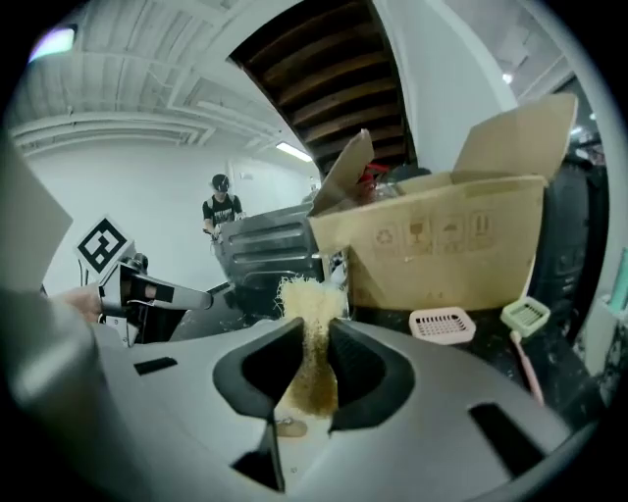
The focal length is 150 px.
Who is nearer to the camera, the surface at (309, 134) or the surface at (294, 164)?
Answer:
surface at (309, 134)
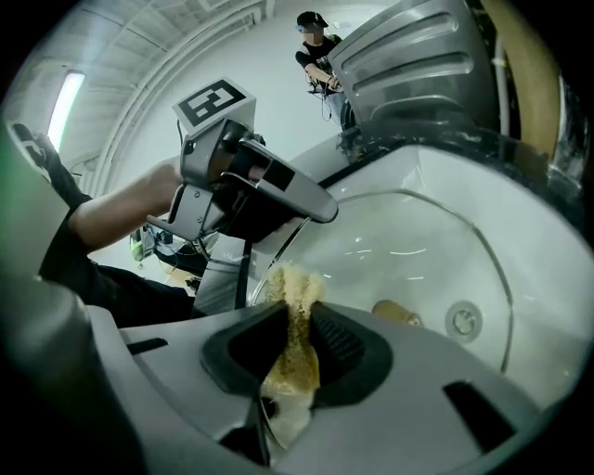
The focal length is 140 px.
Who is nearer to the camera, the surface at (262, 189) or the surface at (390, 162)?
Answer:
surface at (262, 189)
